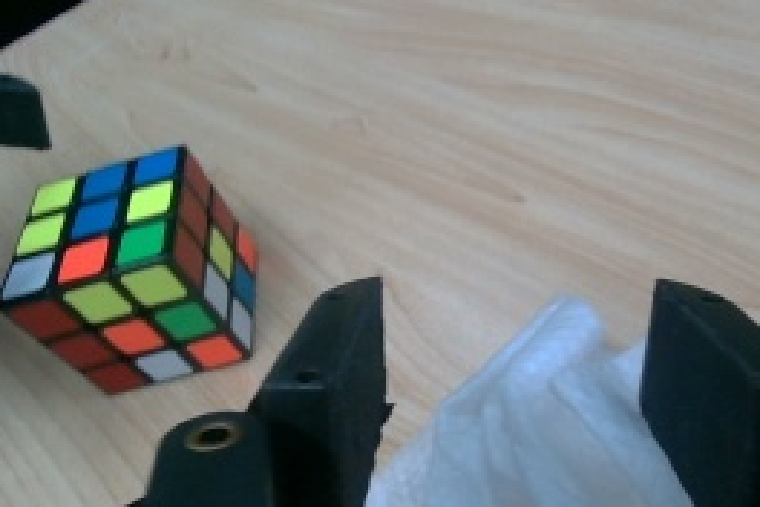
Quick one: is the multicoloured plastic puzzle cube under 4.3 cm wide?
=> no
